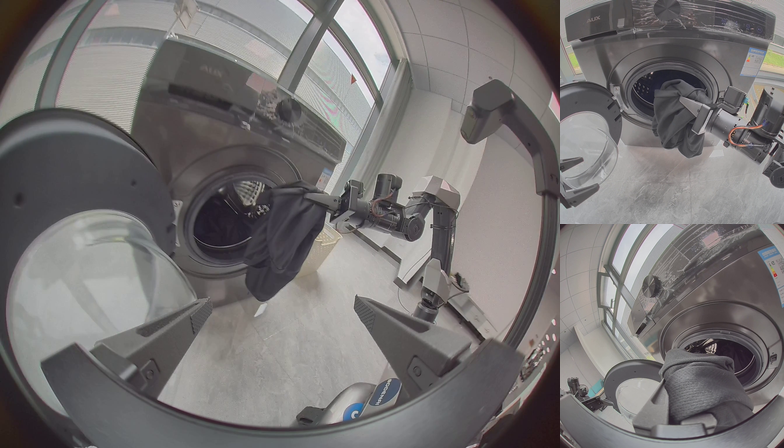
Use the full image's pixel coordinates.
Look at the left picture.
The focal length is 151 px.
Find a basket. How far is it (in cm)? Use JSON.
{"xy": [323, 245], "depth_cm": 92.5}
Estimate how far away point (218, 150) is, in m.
0.277
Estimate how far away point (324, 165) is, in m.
0.480
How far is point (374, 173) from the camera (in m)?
1.987
